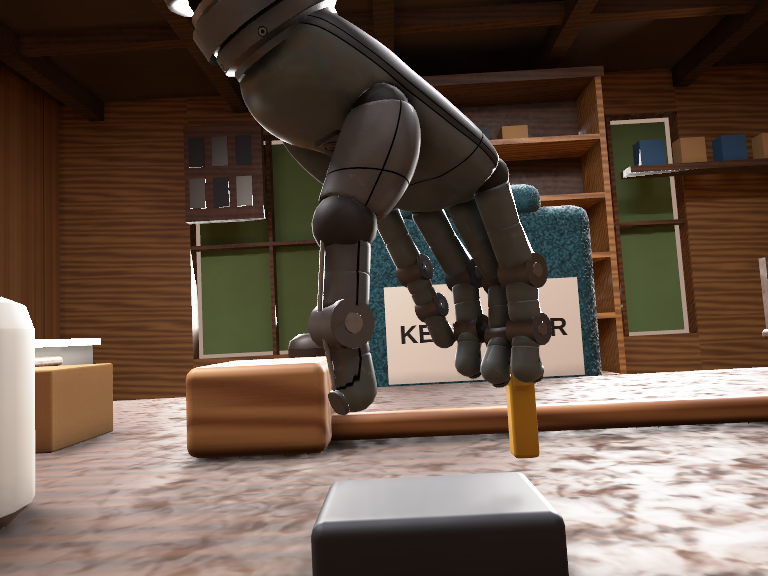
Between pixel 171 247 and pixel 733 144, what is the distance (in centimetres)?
438.1

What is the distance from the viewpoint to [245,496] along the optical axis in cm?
52.7

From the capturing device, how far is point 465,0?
11.361 feet

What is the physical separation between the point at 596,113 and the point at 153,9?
291.2 cm

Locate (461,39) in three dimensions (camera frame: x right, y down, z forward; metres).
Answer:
(0.546, -1.752, 3.926)

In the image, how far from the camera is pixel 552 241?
5.303ft

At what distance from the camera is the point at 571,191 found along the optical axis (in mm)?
4104

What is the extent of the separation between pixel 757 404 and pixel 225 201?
397.7 centimetres

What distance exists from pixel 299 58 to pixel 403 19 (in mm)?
3661

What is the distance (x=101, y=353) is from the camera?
445.5cm

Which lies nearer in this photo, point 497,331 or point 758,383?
point 497,331

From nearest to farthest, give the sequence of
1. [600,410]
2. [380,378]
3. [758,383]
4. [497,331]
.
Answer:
[497,331] → [600,410] → [758,383] → [380,378]

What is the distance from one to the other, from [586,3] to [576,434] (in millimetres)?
3298

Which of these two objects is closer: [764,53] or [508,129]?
[508,129]

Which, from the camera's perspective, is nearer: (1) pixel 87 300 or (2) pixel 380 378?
(2) pixel 380 378

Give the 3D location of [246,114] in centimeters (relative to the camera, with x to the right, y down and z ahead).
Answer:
(-113.3, -143.0, 459.1)

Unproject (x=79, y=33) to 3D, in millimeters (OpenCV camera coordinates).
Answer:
(-1940, -1621, 3548)

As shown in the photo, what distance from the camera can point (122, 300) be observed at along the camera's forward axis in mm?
4486

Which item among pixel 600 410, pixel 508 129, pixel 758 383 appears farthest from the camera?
pixel 508 129

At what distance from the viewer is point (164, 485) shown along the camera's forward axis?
0.584 metres

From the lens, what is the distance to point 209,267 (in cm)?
464.6

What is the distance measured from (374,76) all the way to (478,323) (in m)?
0.150

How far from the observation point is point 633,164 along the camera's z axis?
464.9 centimetres
